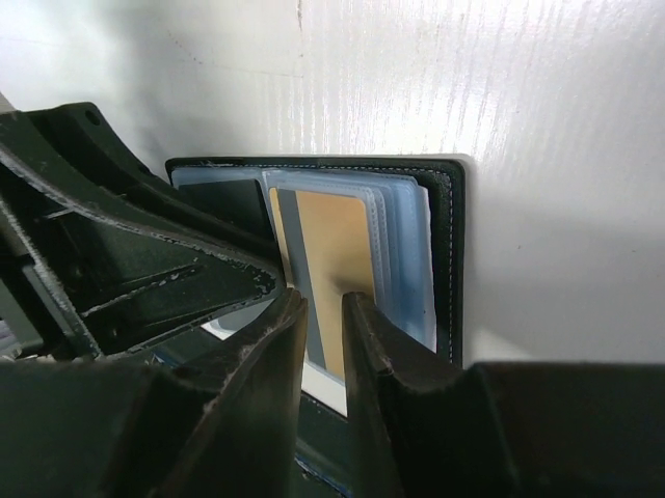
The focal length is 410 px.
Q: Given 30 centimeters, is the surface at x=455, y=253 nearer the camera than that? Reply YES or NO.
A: YES
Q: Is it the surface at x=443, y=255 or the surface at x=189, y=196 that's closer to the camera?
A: surface at x=443, y=255
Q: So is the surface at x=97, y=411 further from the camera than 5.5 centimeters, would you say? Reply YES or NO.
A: NO
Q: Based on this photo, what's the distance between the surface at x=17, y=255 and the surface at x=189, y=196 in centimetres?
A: 7.9
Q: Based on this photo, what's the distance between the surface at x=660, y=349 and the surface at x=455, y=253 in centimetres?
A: 6.3
